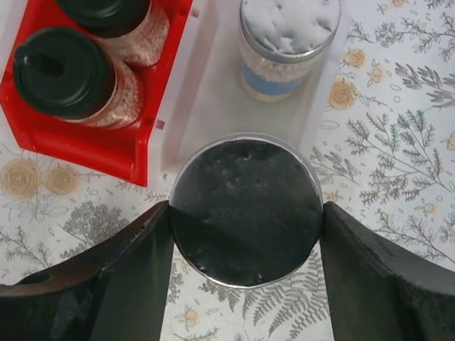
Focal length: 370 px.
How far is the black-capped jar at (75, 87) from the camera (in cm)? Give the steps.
Real span: about 5.8 cm
Edge pixels: (63, 120), (92, 41)
Span in the image = sqrt((92 - 63)^2 + (120 - 41)^2) = 84 px
Depth = focal length * real span / span in the image = 370 * 5.8 / 84 = 25.5 cm
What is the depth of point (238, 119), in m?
0.36
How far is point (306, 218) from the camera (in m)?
0.13
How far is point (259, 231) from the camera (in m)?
0.13
